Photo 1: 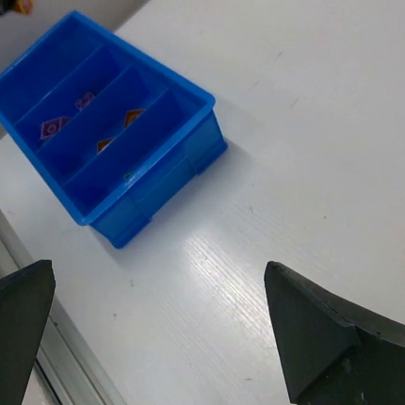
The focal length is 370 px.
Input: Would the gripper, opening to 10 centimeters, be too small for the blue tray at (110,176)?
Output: yes
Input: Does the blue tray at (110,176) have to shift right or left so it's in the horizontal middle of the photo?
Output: right
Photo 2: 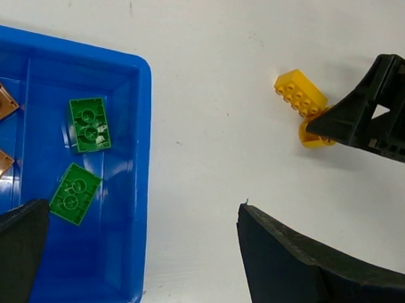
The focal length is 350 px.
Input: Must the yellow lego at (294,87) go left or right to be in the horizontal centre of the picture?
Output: left
